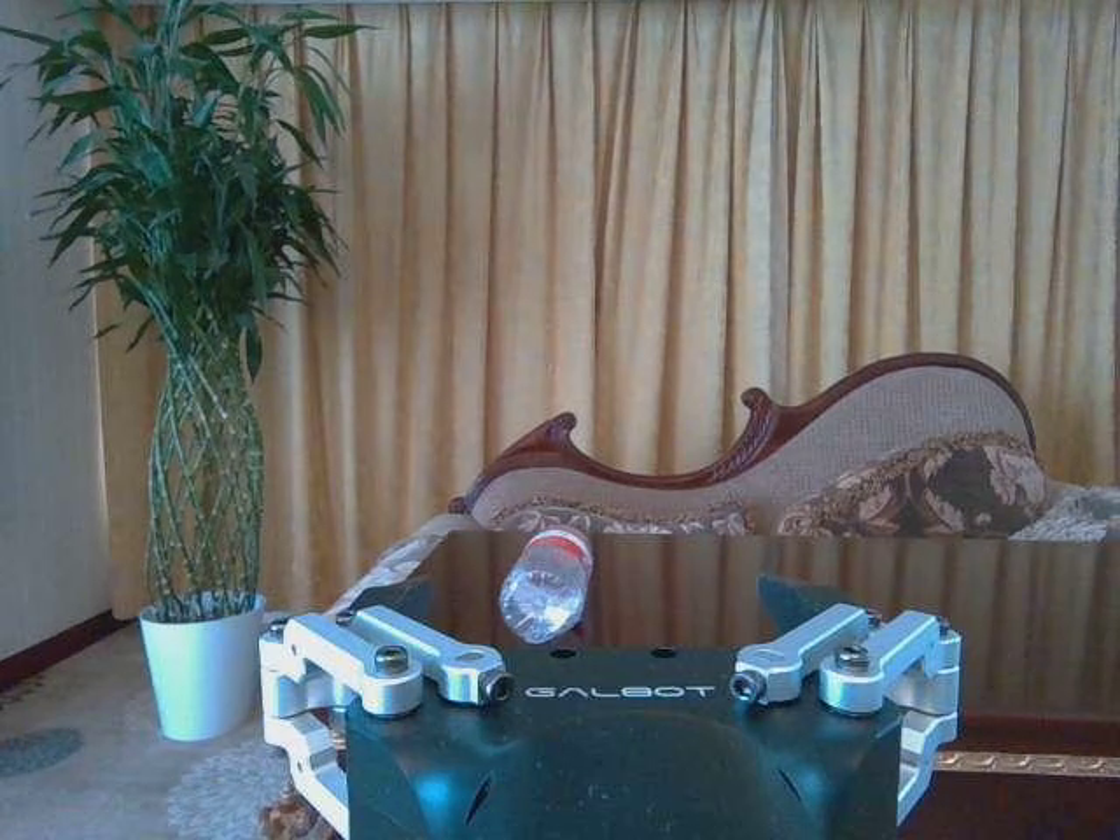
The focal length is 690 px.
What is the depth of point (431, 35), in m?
2.482
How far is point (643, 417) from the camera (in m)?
2.560
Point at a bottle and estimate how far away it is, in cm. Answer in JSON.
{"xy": [545, 585], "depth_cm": 52.1}
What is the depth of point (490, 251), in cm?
253.9
